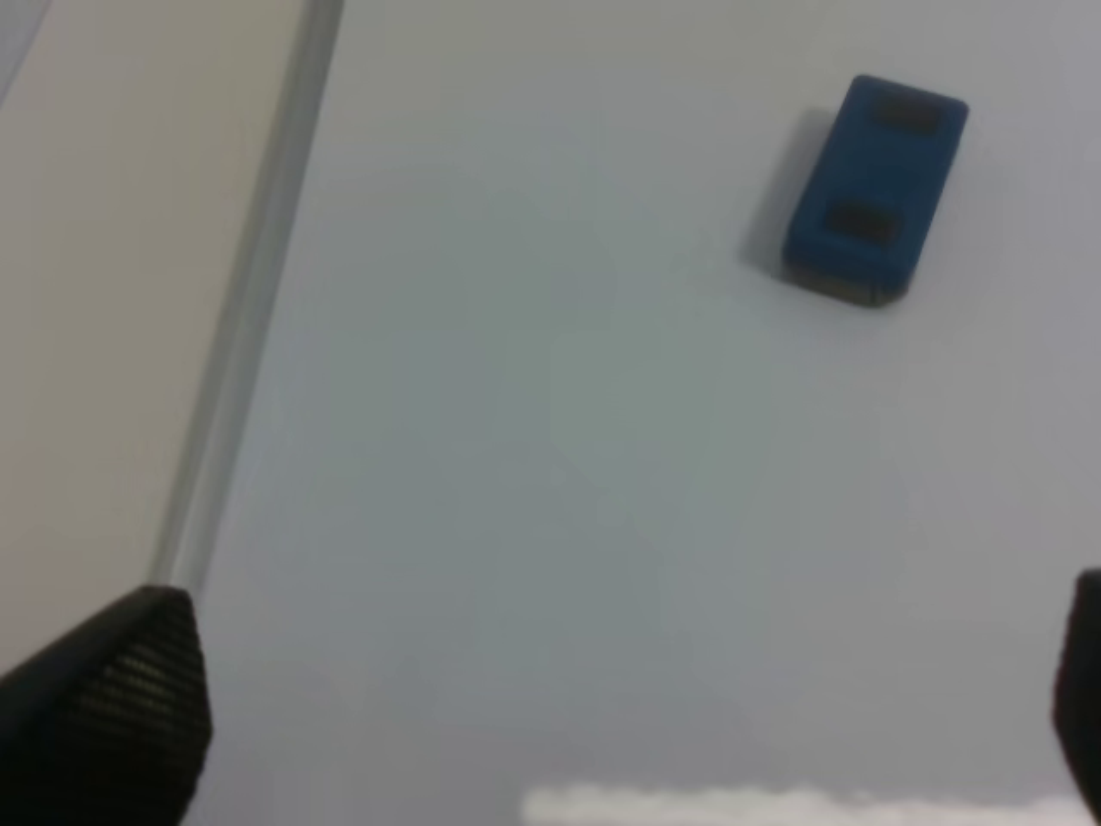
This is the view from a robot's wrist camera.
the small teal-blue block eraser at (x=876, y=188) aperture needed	2.1 inches
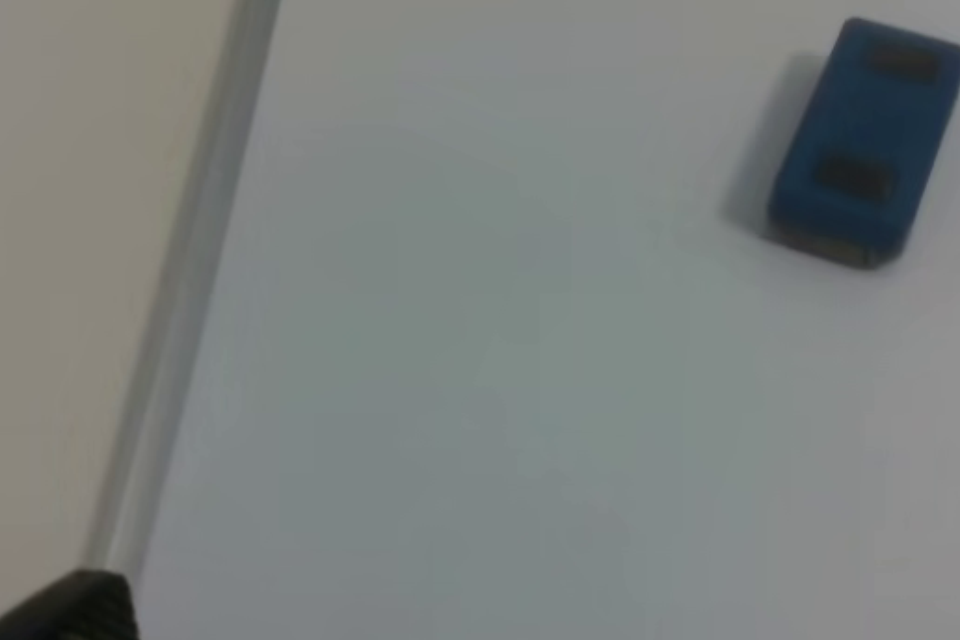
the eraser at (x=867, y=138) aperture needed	2.1 inches
